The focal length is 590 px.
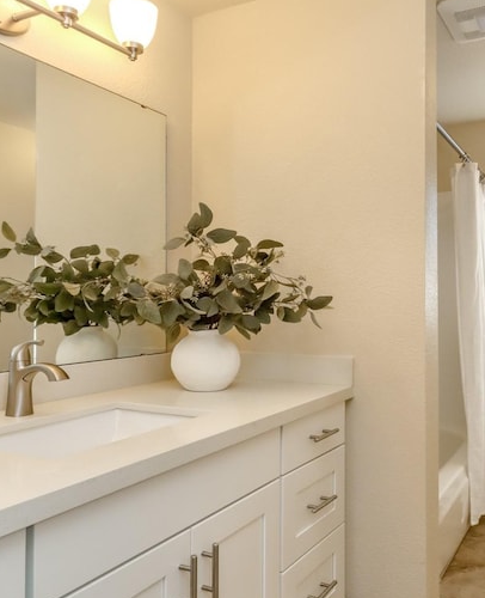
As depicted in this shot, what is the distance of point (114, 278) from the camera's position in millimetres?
1722

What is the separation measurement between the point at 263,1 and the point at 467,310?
5.21 feet

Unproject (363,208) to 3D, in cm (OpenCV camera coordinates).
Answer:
(40, -29, 194)

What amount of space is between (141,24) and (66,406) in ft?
3.65

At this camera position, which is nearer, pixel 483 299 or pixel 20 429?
pixel 20 429

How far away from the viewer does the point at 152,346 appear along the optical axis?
2076mm

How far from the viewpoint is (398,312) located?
186 cm

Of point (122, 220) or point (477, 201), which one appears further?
point (477, 201)

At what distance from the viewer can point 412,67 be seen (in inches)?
74.1

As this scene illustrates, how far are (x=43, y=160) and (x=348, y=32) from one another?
1.06 metres

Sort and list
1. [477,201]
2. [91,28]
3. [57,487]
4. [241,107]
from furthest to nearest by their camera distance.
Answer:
[477,201]
[241,107]
[91,28]
[57,487]

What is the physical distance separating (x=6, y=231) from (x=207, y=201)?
880mm

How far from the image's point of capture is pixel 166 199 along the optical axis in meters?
2.15

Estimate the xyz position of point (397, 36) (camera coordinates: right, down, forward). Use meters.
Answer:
(0.49, -0.81, 1.91)

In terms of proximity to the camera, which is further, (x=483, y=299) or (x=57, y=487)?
(x=483, y=299)

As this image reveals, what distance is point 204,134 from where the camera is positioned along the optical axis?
90.1 inches

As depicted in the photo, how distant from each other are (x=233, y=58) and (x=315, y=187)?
0.60 m

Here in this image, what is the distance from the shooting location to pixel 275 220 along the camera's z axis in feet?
6.93

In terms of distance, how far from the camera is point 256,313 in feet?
5.82

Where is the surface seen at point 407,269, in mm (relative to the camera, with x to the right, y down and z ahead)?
(520, -90, 1849)

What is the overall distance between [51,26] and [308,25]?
0.84m

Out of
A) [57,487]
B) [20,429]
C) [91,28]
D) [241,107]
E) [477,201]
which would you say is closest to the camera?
[57,487]

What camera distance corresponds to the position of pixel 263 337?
2136mm
